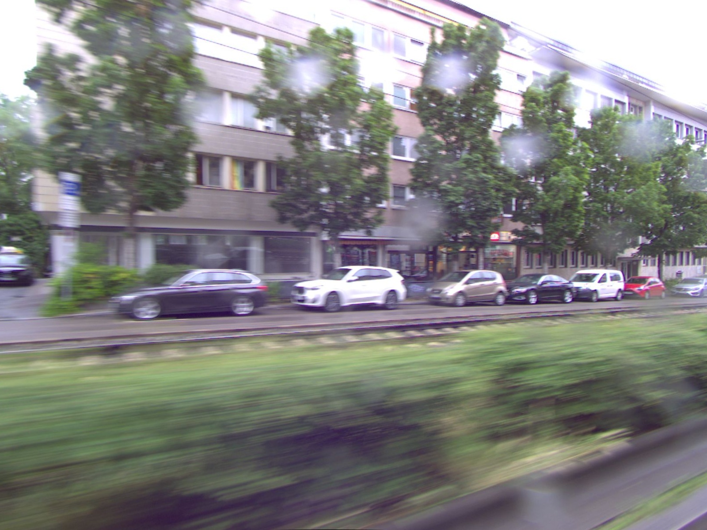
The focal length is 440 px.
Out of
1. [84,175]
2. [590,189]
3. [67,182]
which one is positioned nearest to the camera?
[67,182]

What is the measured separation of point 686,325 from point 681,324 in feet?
0.18

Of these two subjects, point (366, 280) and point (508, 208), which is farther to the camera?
point (508, 208)

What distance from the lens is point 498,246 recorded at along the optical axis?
1257 inches

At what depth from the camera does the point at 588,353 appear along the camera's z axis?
3264mm

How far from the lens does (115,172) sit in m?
14.0

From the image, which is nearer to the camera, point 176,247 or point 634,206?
point 634,206

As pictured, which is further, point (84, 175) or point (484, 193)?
point (484, 193)

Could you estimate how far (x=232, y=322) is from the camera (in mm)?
11535

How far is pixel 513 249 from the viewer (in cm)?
3291

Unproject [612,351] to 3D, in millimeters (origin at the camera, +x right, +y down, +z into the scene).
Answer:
(1964, 633, 3405)

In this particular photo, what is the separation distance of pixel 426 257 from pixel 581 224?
11659mm

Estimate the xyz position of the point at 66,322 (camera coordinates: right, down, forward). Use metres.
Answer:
(-7.57, 1.45, 11.09)

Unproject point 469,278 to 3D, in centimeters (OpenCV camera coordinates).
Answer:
(508, 58, 1936)

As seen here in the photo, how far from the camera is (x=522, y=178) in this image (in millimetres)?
29021

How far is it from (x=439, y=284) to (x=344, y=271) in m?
5.30

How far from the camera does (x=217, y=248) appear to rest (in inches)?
1037

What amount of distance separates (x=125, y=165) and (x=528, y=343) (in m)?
14.2

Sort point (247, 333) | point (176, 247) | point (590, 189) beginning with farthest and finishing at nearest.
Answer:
point (176, 247), point (590, 189), point (247, 333)

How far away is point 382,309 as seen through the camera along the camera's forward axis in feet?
52.3

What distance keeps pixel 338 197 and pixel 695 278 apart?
1180 inches

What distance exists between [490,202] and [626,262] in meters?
28.8

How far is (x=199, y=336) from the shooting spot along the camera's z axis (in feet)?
29.0
